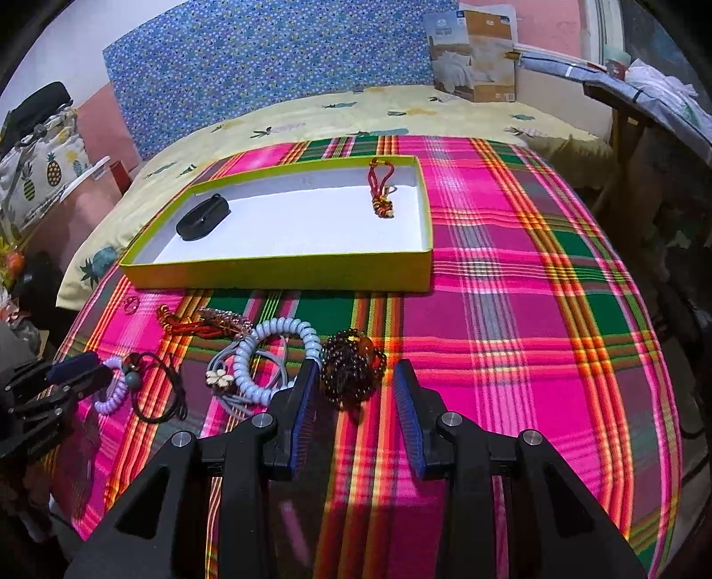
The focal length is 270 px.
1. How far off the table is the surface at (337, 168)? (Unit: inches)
0.9 inches
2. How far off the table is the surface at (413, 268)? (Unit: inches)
0.9 inches
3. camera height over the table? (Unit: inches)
5.2 inches
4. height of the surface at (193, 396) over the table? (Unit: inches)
0.0 inches
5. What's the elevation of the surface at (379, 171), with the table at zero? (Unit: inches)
0.8 inches
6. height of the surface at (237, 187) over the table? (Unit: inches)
0.6 inches
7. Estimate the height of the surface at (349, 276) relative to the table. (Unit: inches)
0.6 inches
